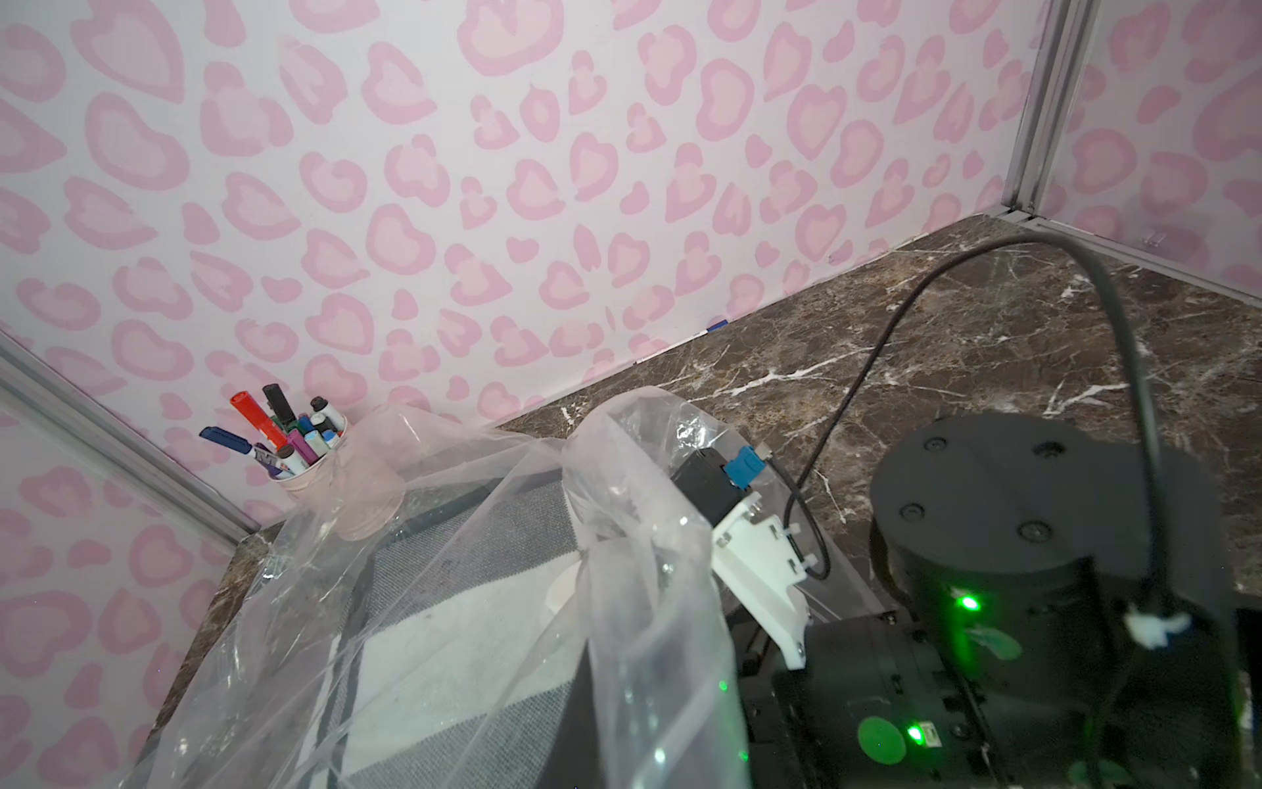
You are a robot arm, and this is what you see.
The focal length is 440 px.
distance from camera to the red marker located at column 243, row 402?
0.420 metres.

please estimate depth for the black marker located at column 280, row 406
0.480 metres.

